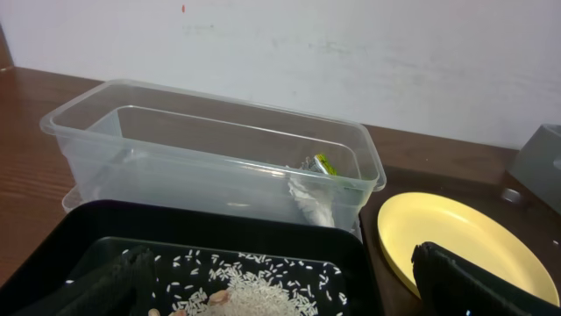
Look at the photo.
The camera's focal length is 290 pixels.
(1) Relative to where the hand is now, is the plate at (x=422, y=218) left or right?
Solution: Right.
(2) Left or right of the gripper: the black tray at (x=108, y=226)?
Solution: Left.
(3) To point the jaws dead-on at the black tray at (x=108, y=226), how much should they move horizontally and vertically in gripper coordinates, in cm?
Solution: 16.6 centimeters left, 10.4 centimeters down.
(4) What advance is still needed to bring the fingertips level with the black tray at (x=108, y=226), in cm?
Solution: 14.1 centimeters.
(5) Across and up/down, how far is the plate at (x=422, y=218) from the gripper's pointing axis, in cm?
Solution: 18.4 centimeters right, 16.3 centimeters down.
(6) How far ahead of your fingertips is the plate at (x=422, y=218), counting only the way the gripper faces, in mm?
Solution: 232 millimeters.
